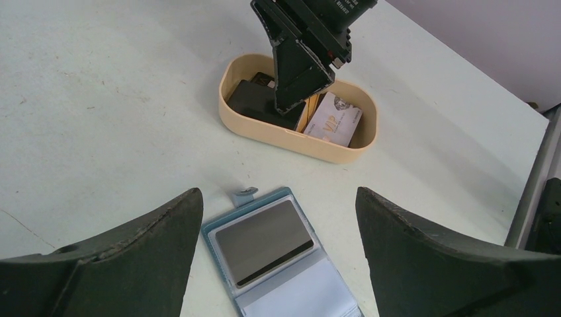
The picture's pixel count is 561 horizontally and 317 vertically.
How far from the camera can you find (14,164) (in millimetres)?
268

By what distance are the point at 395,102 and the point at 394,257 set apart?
0.376 m

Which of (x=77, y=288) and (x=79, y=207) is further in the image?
(x=79, y=207)

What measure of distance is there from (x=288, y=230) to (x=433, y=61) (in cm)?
42.0

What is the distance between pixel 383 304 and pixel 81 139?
31.8cm

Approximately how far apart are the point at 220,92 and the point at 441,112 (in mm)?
344

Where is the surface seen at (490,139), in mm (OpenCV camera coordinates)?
(326, -32, 440)

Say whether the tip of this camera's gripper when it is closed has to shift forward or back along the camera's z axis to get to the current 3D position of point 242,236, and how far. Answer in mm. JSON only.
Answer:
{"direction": "forward", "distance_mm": 127}

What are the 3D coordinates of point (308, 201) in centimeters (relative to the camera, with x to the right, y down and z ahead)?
(3.0, 4.7, 31.9)

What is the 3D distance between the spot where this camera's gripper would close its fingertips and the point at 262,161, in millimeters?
182

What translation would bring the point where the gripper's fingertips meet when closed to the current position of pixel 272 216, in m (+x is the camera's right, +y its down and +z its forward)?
(-0.008, 0.041, 0.143)

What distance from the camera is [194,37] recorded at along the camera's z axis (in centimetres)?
39.6

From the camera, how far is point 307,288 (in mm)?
265

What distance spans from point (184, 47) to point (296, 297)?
0.338 metres

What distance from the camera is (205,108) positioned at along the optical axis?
0.346m

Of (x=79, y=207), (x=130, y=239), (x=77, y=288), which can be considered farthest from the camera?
(x=79, y=207)

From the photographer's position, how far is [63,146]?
0.936 feet

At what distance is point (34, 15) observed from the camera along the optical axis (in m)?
0.353

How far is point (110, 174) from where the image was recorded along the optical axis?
0.283 m

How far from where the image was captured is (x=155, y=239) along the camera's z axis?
93 mm

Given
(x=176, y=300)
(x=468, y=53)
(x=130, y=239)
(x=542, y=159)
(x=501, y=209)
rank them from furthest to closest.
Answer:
(x=468, y=53) > (x=542, y=159) > (x=501, y=209) > (x=176, y=300) > (x=130, y=239)

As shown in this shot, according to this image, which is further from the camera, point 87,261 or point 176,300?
point 176,300

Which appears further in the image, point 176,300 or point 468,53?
point 468,53

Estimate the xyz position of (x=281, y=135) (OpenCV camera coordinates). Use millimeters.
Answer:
(-1, -27, 311)

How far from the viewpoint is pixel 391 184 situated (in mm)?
356

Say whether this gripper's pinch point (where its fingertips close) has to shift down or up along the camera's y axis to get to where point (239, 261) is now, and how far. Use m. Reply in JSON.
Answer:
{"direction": "down", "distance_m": 0.077}

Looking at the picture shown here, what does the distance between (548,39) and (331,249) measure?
1.818 feet
